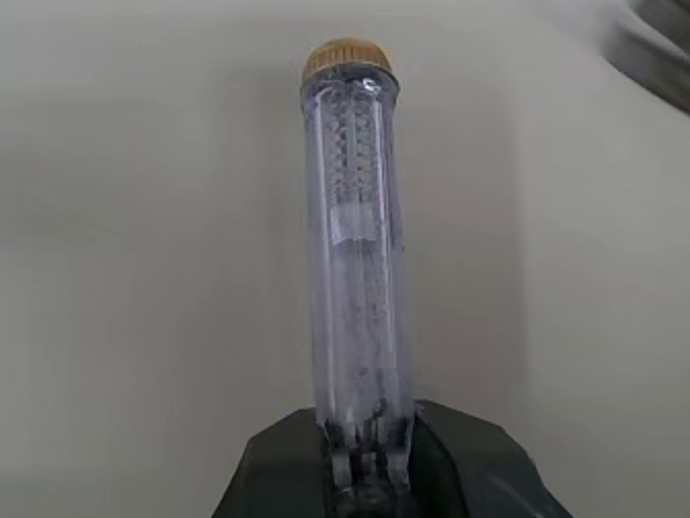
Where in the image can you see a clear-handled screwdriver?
(356, 249)

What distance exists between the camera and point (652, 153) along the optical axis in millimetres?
124

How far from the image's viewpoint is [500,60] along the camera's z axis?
129 mm

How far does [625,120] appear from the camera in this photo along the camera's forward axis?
0.13m

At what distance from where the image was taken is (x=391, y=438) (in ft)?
0.29

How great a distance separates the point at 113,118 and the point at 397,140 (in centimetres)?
4.1

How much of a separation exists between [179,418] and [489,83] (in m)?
0.07

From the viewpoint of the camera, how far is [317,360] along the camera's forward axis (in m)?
0.09

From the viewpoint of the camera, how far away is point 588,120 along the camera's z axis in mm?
125

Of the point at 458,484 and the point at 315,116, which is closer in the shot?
the point at 458,484

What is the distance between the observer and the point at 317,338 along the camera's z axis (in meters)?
0.10

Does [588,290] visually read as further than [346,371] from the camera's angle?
Yes

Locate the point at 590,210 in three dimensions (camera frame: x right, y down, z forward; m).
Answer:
(0.035, -0.007, 0.118)

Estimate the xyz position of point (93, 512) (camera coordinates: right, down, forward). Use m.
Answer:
(-0.030, 0.031, 0.094)

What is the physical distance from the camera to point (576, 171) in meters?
0.12

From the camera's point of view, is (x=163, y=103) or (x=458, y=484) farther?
(x=163, y=103)
